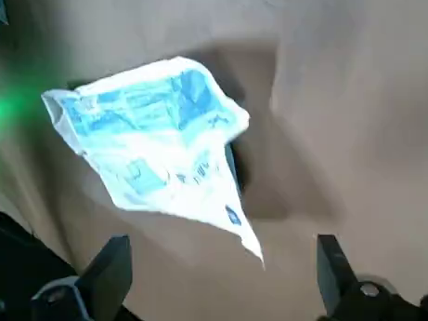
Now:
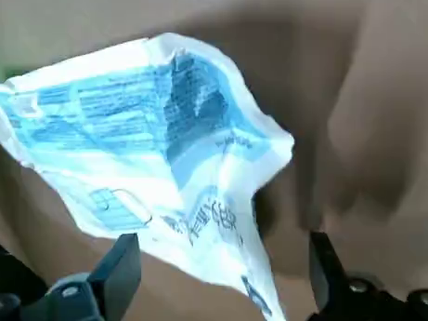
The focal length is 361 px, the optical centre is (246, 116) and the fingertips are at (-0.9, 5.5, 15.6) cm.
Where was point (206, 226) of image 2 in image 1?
[204, 178]
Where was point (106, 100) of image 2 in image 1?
[143, 97]
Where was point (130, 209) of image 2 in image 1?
[155, 172]
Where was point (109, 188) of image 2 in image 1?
[141, 158]
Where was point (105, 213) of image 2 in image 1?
[137, 180]
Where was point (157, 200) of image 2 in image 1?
[173, 162]
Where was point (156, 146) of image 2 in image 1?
[173, 123]
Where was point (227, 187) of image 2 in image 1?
[216, 149]
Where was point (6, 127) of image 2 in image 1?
[67, 124]
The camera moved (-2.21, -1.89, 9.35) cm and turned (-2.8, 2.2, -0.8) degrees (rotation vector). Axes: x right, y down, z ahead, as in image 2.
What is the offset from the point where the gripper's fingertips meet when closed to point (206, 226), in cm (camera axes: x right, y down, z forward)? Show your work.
Same point in image 1: (204, 178)
Lens distortion: small
Without the rotation = (204, 178) rotated by (2.8, -2.2, 0.8) degrees = (189, 160)
Parallax in y = 160 − 226 = -66 px
Pixels from centre = 160 − 116 = 44 px
Depth = (focal length × move down − pixels from centre × move ahead) ÷ parallax = (361 × (-1.89) − 44 × 9.35) ÷ (-66) = (-682.29 − 411.4) ÷ (-66) = -1093.69 ÷ (-66) = 16.6 cm
Right of the camera = (x − centre x) × depth ÷ focal length = (206 − 246) × 16.6 ÷ 361 = -1.8 cm
Down from the camera = (y − centre y) × depth ÷ focal length = (226 − 116) × 16.6 ÷ 361 = 5.1 cm
Offset = (right, down, depth) − fingertips = (-1.8, 5.1, 16.6) − (-0.9, 5.5, 15.6) = (-0.9, -0.4, 1.0) cm
If I closed now, would that point be between the fingertips? maybe
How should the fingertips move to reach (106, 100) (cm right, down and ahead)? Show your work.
Same point in image 1: (143, 97)
Lens distortion: small
Without the rotation = (143, 97) rotated by (2.8, -2.2, 0.8) degrees = (128, 77)
Parallax in y = 77 − 100 = -23 px
Pixels from centre = 77 − 116 = -39 px
Depth = (focal length × move down − pixels from centre × move ahead) ÷ parallax = (361 × (-1.89) − (-39) × 9.35) ÷ (-23) = (-682.29 − (-364.65)) ÷ (-23) = -317.64 ÷ (-23) = 13.8 cm
Right of the camera = (x − centre x) × depth ÷ focal length = (106 − 246) × 13.8 ÷ 361 = -5.4 cm
Down from the camera = (y − centre y) × depth ÷ focal length = (100 − 116) × 13.8 ÷ 361 = -0.6 cm
Offset = (right, down, depth) − fingertips = (-5.4, -0.6, 13.8) − (-0.9, 5.5, 15.6) = (-4.5, -6.1, -1.8) cm
If I closed now, would that point be between the fingertips? no
